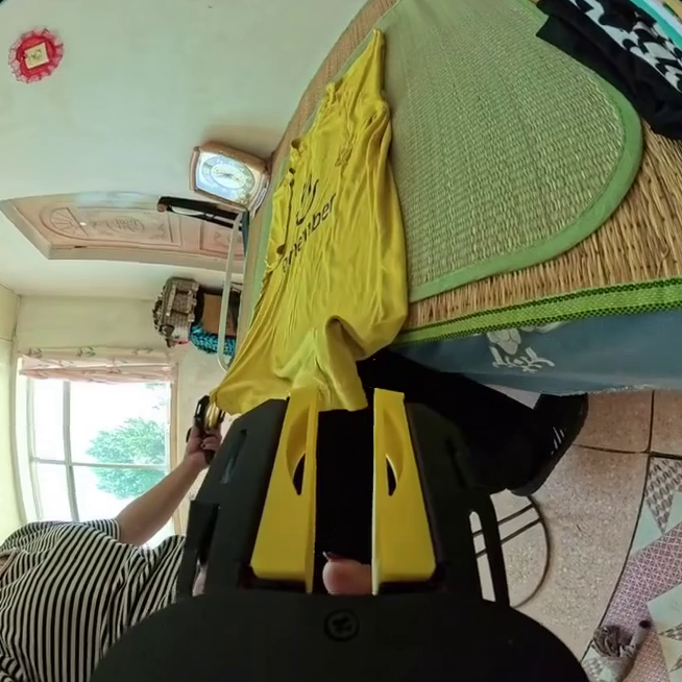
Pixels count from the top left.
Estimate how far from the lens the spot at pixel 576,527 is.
Somewhere near 430 mm.
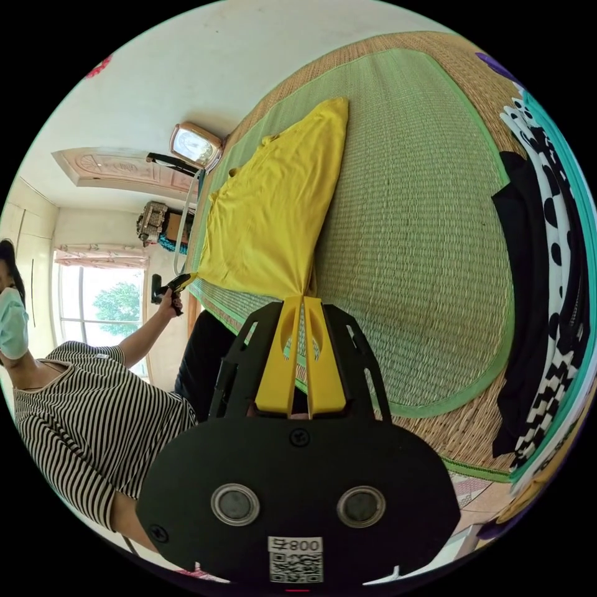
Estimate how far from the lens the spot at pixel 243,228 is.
Somewhere near 400 mm.
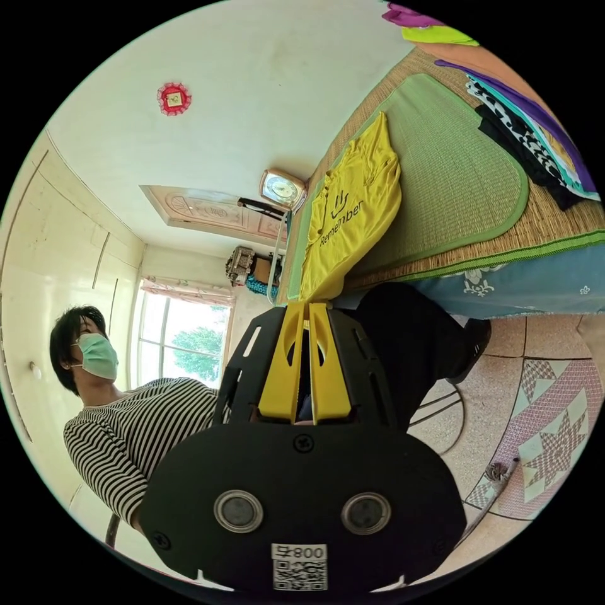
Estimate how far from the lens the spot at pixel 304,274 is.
Somewhere near 879 mm.
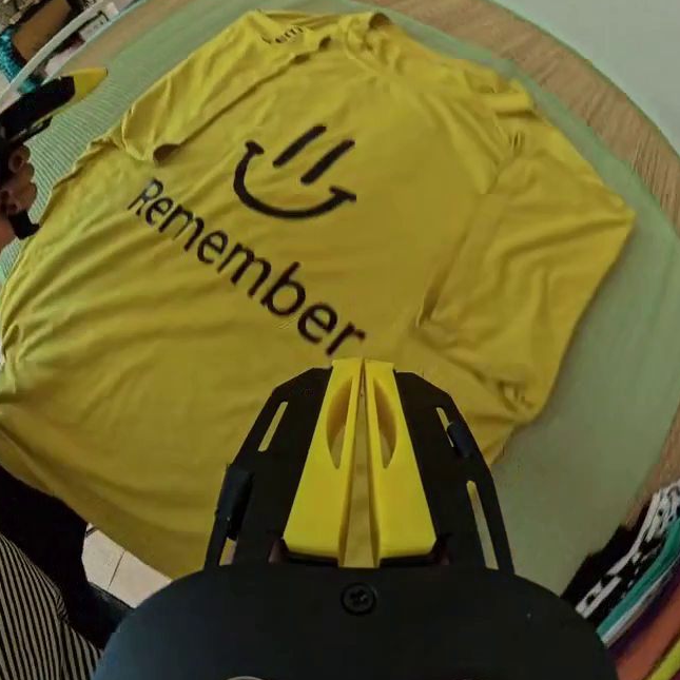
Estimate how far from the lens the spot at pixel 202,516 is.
Somewhere near 240 mm.
